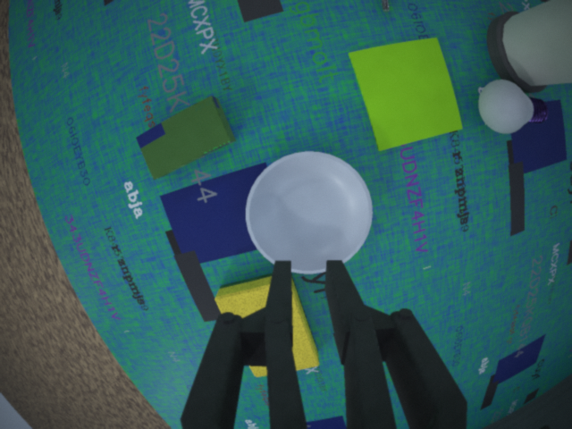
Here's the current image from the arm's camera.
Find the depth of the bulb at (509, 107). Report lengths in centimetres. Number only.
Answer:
17.4
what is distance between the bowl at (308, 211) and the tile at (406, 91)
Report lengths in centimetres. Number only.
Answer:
13.8
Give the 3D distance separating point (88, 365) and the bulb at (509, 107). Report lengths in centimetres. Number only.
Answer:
226.3
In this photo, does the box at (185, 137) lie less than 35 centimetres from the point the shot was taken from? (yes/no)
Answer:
Yes.
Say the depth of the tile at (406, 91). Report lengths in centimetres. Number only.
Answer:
21.6
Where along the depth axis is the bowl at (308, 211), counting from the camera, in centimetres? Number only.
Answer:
24.7
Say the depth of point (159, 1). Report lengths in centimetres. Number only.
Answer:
19.8
